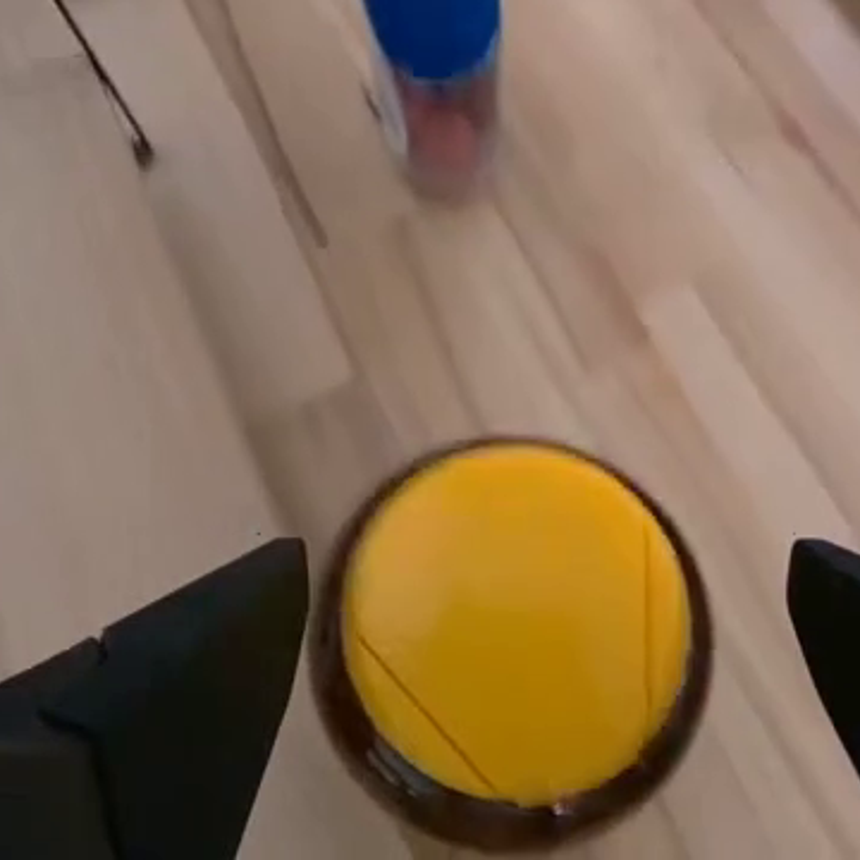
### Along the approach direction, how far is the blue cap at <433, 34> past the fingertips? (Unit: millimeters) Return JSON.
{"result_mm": 143}

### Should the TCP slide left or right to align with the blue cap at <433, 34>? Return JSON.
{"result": "left"}

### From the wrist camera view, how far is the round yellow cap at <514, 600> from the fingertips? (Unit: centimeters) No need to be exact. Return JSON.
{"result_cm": 1}

